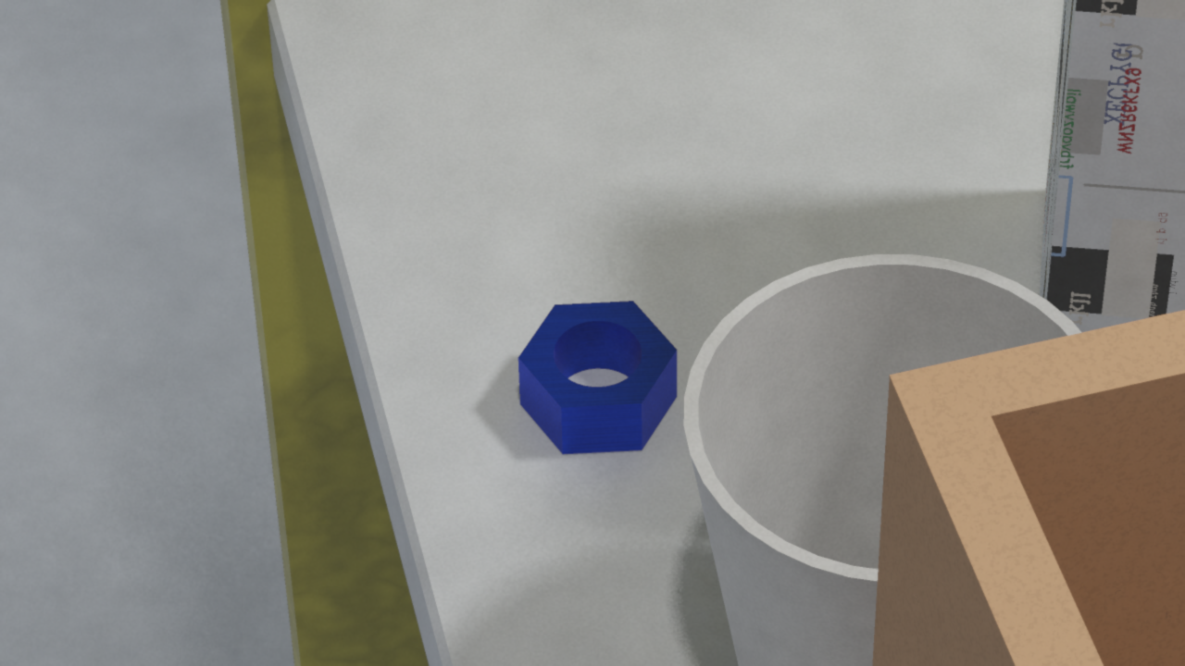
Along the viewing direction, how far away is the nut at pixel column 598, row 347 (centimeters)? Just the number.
97.9

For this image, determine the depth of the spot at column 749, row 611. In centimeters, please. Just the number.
86.6

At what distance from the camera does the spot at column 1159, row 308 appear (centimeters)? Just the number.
90.7

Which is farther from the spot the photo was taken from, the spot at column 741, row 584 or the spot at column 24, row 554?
spot at column 24, row 554

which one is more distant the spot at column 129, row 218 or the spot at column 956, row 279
spot at column 129, row 218

